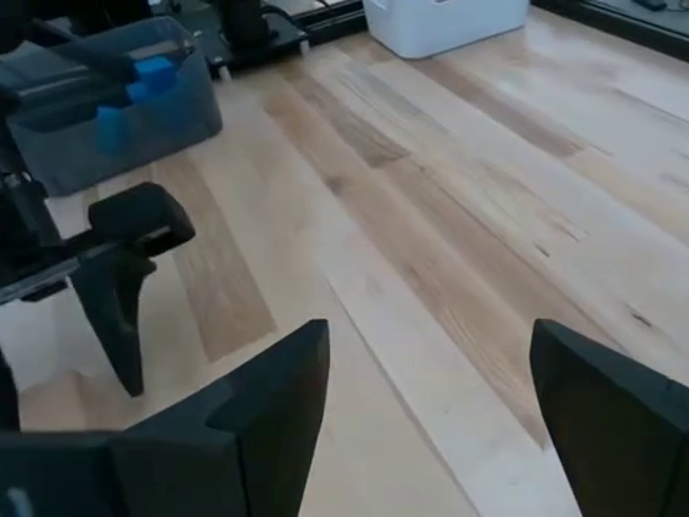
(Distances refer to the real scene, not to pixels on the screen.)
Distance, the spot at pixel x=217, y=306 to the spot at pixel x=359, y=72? approx. 348 mm
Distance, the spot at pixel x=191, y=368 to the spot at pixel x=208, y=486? approx. 262 mm
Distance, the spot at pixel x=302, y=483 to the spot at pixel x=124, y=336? approx. 209 mm
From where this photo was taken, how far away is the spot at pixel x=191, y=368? approx. 297 mm
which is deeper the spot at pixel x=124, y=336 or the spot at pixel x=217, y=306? the spot at pixel x=217, y=306
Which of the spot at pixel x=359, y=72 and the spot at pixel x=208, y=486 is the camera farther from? the spot at pixel x=359, y=72
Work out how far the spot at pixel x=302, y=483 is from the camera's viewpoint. approx. 85 mm
